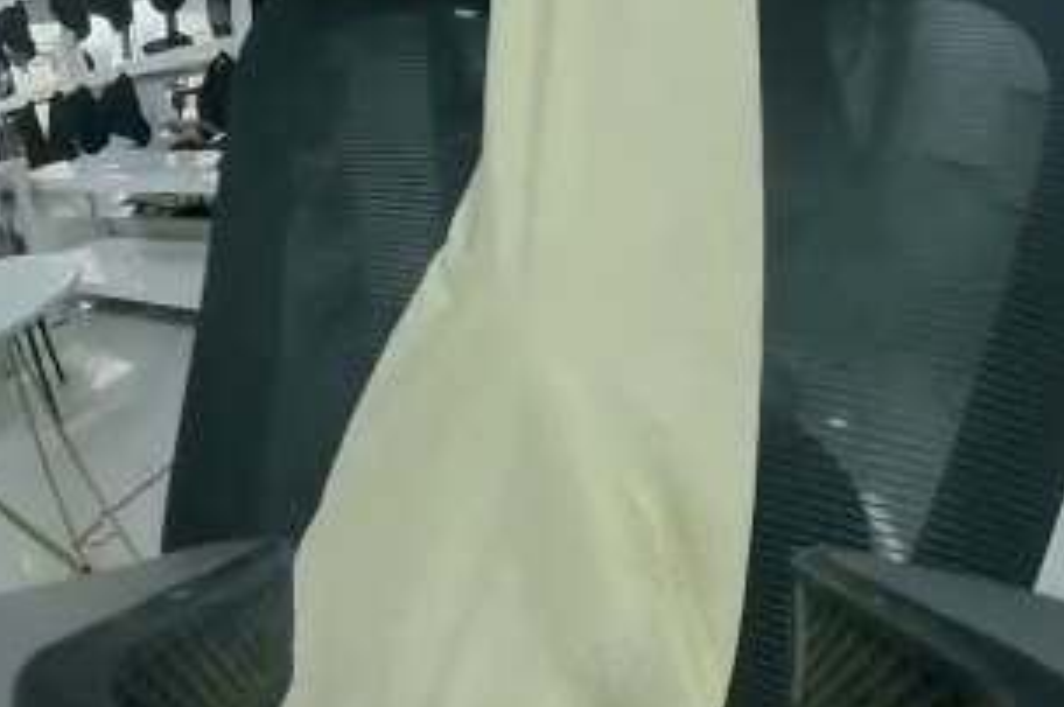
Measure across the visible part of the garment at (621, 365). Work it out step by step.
Real span ≈ 15.1 cm
Edge pixels: (392, 333), (756, 385)
Span in the image = √((756 − 392)² + (385 − 333)²) = 368 px
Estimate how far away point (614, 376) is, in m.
0.18
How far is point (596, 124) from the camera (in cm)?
20.1
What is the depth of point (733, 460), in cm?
17.5
